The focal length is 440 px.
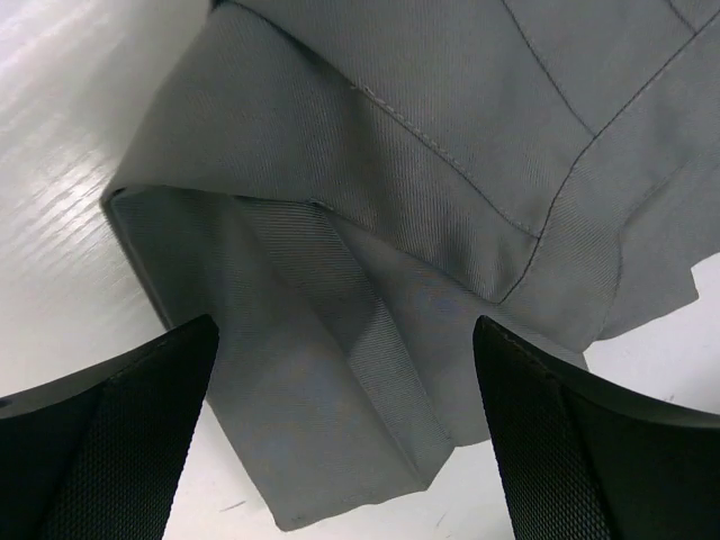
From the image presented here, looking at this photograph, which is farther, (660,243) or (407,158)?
(660,243)

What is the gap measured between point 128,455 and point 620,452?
0.305 ft

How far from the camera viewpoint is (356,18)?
11.1cm

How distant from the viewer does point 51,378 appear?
0.513 feet

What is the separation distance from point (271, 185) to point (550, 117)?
0.10m

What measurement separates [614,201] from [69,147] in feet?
0.61

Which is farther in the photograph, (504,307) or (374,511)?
(374,511)

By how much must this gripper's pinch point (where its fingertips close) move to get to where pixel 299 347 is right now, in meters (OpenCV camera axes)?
(-0.017, 0.012, 0.023)

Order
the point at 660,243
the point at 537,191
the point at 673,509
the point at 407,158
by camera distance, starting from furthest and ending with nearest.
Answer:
the point at 660,243 → the point at 537,191 → the point at 407,158 → the point at 673,509

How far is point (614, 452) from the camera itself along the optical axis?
65 mm

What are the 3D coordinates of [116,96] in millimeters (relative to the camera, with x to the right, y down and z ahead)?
(-70, -51, 125)

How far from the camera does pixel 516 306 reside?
16.6 cm

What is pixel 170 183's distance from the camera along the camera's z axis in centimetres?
11.0

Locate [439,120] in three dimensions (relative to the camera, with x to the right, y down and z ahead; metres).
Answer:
(0.024, -0.046, 0.132)

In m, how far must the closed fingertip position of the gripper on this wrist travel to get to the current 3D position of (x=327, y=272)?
0.02

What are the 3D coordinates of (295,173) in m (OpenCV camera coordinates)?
(-0.019, -0.030, 0.130)

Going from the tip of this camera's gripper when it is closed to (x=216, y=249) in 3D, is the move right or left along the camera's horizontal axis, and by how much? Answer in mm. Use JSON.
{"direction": "left", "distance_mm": 42}

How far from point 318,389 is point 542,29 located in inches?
5.89

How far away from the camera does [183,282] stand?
0.15 metres

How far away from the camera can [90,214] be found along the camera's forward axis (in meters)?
0.14

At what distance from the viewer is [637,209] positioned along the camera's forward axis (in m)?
0.17

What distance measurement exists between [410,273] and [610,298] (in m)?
0.08

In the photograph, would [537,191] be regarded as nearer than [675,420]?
No

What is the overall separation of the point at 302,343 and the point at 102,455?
92 mm

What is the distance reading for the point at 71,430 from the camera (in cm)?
7.5

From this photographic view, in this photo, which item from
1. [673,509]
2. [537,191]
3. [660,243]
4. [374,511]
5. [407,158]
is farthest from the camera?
[374,511]

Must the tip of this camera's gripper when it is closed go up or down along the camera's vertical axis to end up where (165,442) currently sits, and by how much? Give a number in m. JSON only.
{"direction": "down", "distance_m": 0.026}
